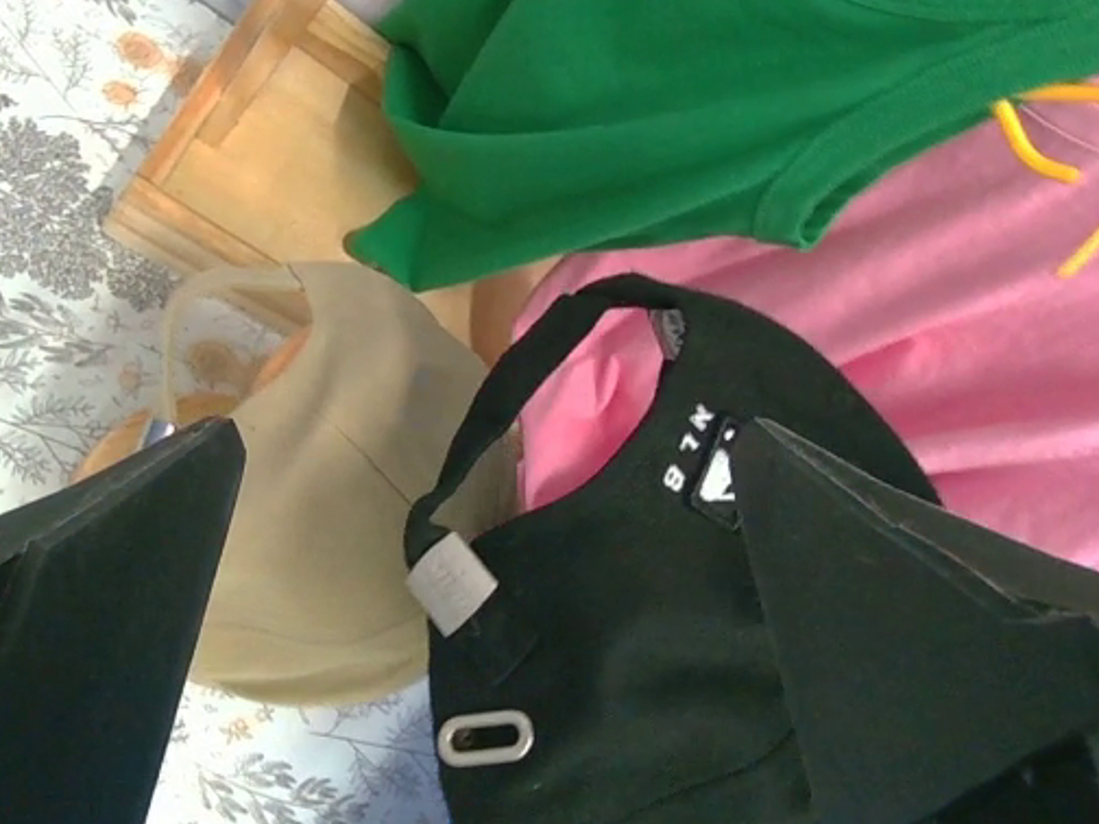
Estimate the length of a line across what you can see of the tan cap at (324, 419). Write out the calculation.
True span ≈ 17.4 cm
Edge pixels: (324, 264), (324, 703)
Span in the image = 703 - 264 = 439 px
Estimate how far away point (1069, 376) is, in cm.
40.7
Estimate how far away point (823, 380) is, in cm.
24.9
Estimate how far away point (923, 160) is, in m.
0.44
